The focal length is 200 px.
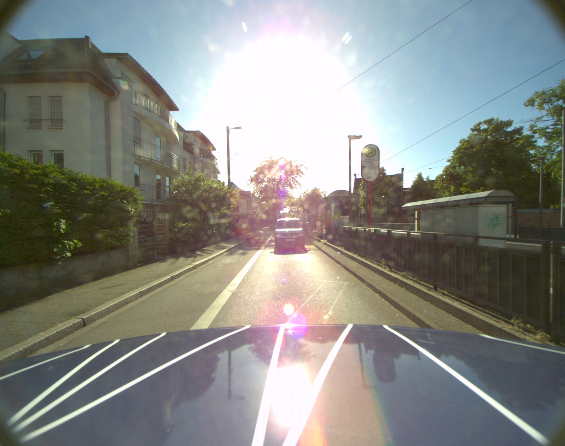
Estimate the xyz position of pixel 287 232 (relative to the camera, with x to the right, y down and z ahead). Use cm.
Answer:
(22, 43, 1190)

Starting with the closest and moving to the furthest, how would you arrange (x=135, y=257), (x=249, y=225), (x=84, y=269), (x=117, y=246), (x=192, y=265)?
(x=84, y=269), (x=117, y=246), (x=135, y=257), (x=192, y=265), (x=249, y=225)

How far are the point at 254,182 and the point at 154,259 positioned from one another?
4145 centimetres

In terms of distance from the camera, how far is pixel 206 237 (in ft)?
39.3

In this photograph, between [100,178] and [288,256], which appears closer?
[288,256]

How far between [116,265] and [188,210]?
8.20 metres

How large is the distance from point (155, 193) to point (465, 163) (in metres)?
48.9

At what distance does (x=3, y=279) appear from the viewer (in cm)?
337

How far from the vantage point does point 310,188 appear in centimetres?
6939

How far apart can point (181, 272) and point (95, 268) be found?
2088 millimetres

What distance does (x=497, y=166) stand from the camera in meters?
36.7

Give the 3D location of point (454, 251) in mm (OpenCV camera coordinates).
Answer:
(2591, 399, 3010)

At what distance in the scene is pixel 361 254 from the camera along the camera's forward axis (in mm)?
6320

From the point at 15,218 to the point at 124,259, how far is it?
8.83ft

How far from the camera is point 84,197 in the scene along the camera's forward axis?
15.1 feet

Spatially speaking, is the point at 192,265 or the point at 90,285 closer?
the point at 90,285

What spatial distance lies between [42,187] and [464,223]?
7286 mm

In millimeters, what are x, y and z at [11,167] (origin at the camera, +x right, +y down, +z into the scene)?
(-4989, -1054, 3639)

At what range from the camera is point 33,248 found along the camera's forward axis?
3927 mm

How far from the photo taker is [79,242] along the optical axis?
15.0 feet

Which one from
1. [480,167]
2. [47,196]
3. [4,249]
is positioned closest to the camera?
[4,249]

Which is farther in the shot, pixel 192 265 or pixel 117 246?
pixel 192 265

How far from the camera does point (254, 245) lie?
14.2m
